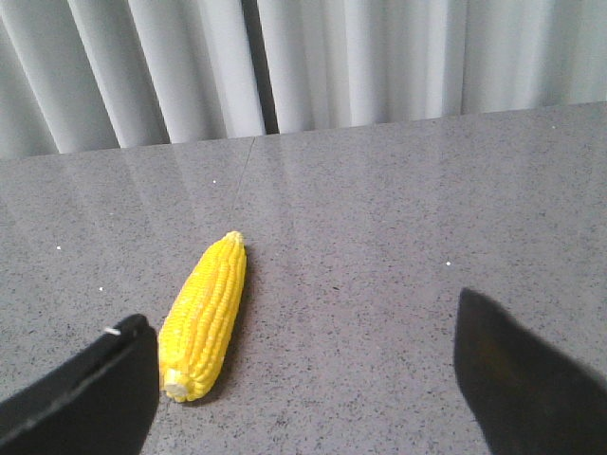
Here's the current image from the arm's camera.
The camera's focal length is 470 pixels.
sideways offset of the corn from fingertips (inches): 3.1 to the left
gripper advance to level with the corn (inches): 7.3
